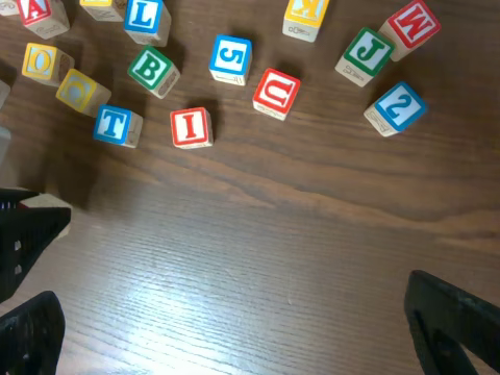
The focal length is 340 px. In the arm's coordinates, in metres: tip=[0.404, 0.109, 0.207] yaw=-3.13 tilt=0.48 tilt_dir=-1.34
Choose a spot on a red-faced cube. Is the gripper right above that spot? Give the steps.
Red-faced cube: pixel (191, 120)
Going straight down, the gripper lands at: (249, 232)
Error right in the image ≈ -0.047 m
Error up in the image ≈ 0.097 m
Image right, in the arm's axes = (cos(yaw), sin(yaw)) = (cos(-3.13), sin(-3.13)) = (-1.000, -0.012)
Image up, in the arm's axes = (-sin(yaw), cos(yaw)) = (0.012, -1.000)
Move = error right * image right + error up * image up = -0.047 * (-1.000, -0.012) + 0.097 * (0.012, -1.000) = (0.048, -0.096) m
Goal = tip + move = (0.404, 0.109) + (0.048, -0.096) = (0.452, 0.013) m
Distance to move = sqrt(0.048^2 + (-0.096)^2) = 0.107 m
Lined up (within 0.02 m)? 0.107 >= 0.02, so no
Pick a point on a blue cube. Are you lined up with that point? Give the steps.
Blue cube: pixel (232, 48)
Going straight down, the gripper lands at: (249, 232)
Error right in the image ≈ -0.012 m
Error up in the image ≈ 0.154 m
Image right, in the arm's axes = (cos(yaw), sin(yaw)) = (cos(-3.13), sin(-3.13)) = (-1.000, -0.012)
Image up, in the arm's axes = (-sin(yaw), cos(yaw)) = (0.012, -1.000)
Move = error right * image right + error up * image up = -0.012 * (-1.000, -0.012) + 0.154 * (0.012, -1.000) = (0.014, -0.154) m
Goal = tip + move = (0.404, 0.109) + (0.014, -0.154) = (0.418, -0.045) m
Distance to move = sqrt(0.014^2 + (-0.154)^2) = 0.155 m
Lined up (within 0.02 m)? 0.155 >= 0.02, so no
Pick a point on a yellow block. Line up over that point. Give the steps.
Yellow block: pixel (77, 88)
Going straight down, the gripper lands at: (249, 232)
Error right in the image ≈ -0.148 m
Error up in the image ≈ 0.127 m
Image right, in the arm's axes = (cos(yaw), sin(yaw)) = (cos(-3.13), sin(-3.13)) = (-1.000, -0.012)
Image up, in the arm's axes = (-sin(yaw), cos(yaw)) = (0.012, -1.000)
Move = error right * image right + error up * image up = -0.148 * (-1.000, -0.012) + 0.127 * (0.012, -1.000) = (0.150, -0.125) m
Goal = tip + move = (0.404, 0.109) + (0.150, -0.125) = (0.554, -0.016) m
Distance to move = sqrt(0.150^2 + (-0.125)^2) = 0.195 m
Lined up before the move (within 0.02 m)? 0.195 >= 0.02, so no
